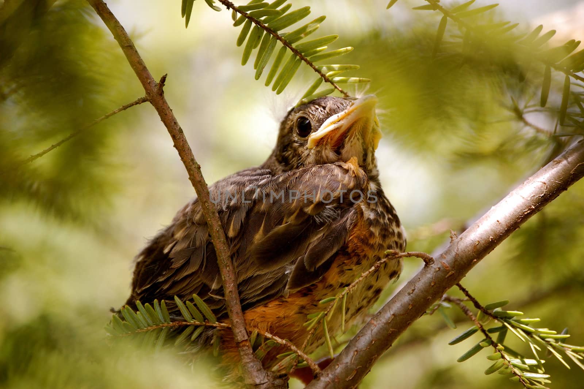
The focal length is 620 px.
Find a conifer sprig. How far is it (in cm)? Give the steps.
Pixel: (189, 327)
Opposite edges: (112, 315), (319, 368)
Size in pixels = sqrt((319 - 112)^2 + (368 - 315)^2) = 214 px
Physical size ≈ 8.0 cm
Distance from the camera = focal length * physical size / size in pixels = 620 * 8.0 / 214 = 23.2 cm
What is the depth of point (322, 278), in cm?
26.4
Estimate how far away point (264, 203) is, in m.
0.29
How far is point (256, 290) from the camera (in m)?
0.27
